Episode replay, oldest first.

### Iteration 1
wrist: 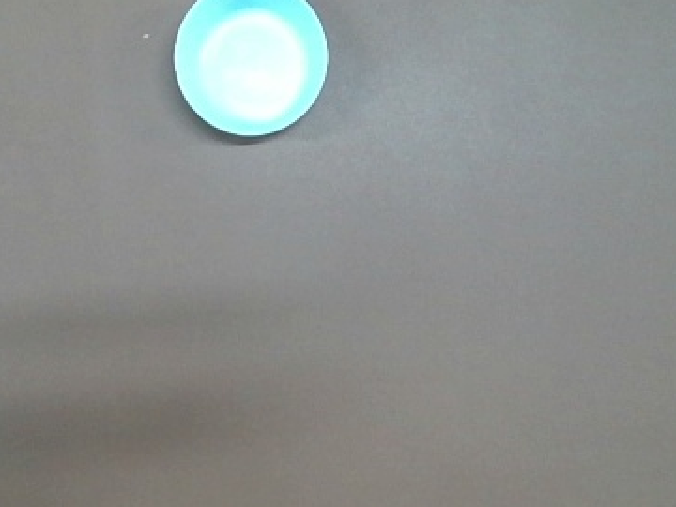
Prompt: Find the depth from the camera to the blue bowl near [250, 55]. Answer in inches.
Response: 24.0


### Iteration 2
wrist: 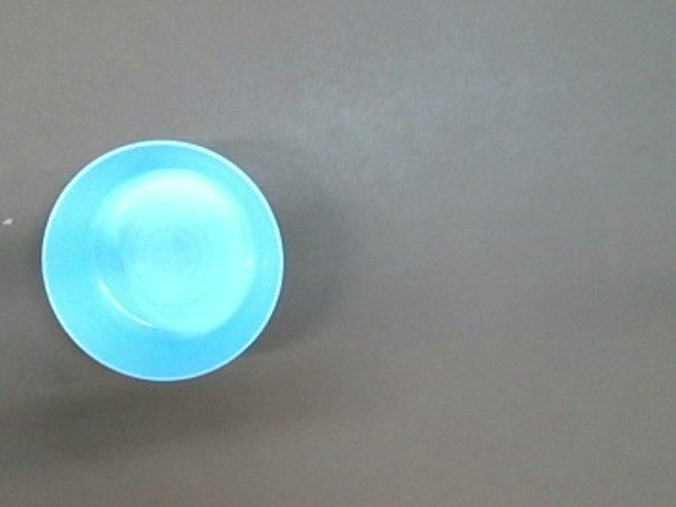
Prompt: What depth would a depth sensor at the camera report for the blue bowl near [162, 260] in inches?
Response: 15.9

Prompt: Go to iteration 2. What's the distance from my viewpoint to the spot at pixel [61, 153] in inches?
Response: 15.4

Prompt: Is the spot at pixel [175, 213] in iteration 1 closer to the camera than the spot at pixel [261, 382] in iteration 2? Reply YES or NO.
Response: NO

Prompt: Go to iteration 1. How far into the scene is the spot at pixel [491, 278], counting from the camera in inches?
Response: 25.4

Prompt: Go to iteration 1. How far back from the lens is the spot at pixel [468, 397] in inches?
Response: 25.6

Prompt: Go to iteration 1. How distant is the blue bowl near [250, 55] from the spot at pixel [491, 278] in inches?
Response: 11.0

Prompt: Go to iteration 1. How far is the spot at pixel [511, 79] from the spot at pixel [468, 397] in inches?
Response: 10.8

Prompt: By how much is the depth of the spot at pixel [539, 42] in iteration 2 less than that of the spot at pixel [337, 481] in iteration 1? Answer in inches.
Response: 8.8

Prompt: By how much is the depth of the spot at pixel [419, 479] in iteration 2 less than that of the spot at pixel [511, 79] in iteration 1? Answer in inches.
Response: 7.9

